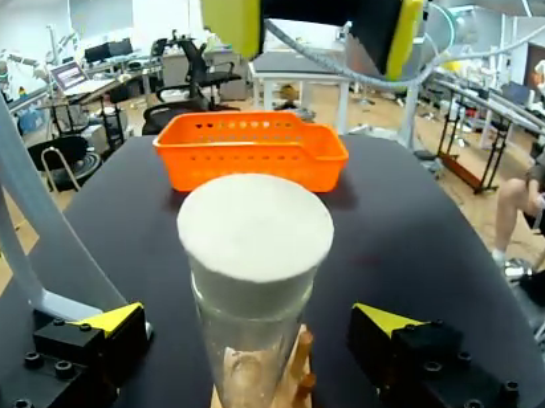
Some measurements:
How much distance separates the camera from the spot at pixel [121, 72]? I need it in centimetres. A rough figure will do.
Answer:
195
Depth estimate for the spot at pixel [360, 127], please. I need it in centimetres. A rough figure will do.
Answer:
253
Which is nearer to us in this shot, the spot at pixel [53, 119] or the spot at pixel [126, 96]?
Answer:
spot at pixel [53, 119]
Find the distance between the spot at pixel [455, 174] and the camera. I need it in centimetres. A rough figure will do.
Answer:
218
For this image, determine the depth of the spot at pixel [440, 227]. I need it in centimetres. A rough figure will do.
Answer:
38
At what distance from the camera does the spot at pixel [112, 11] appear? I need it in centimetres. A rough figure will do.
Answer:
387
